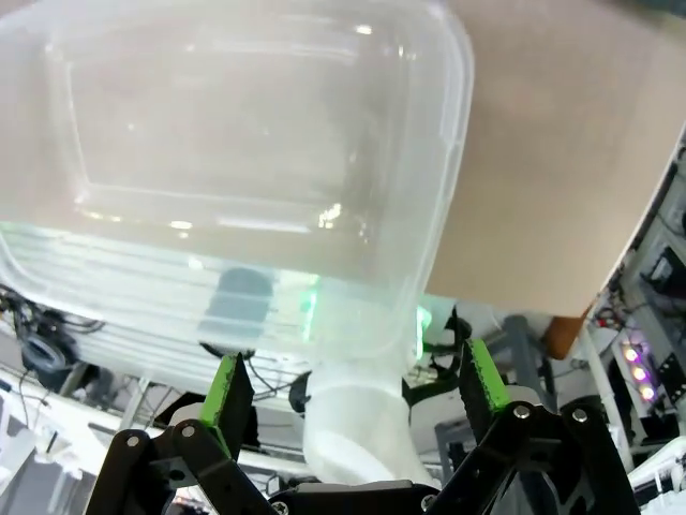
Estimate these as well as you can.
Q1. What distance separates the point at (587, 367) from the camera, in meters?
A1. Maybe 1.671 meters.

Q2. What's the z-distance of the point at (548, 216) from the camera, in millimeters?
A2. Around 278 millimeters.

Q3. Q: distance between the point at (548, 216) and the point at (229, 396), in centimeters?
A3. Approximately 26.7 centimeters.

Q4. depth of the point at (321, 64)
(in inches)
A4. Approximately 8.9 inches.

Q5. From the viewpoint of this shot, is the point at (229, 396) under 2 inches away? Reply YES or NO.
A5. NO.

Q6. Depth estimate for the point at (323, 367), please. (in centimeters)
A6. The point at (323, 367) sits about 40.1 centimeters away.

